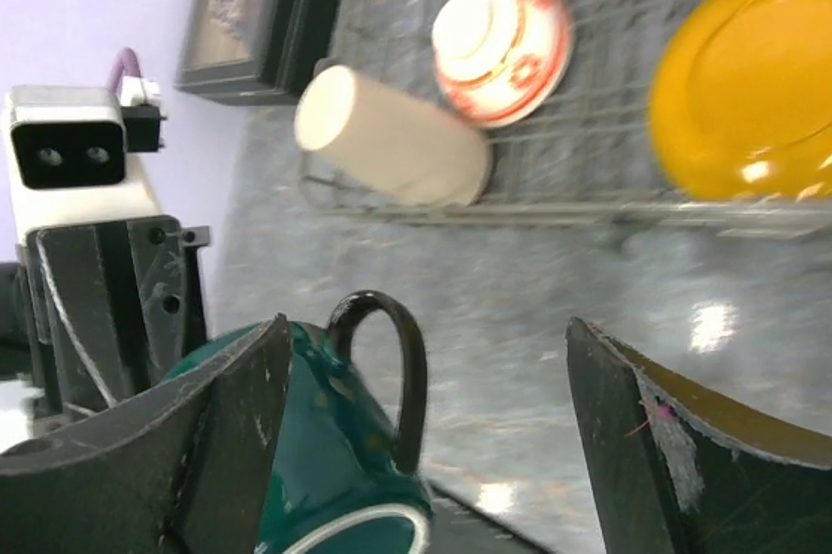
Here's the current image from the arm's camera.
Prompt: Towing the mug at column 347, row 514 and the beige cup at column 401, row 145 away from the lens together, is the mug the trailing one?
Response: Yes

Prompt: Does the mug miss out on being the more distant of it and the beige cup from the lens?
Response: Yes

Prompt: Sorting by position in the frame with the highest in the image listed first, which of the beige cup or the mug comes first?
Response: The beige cup

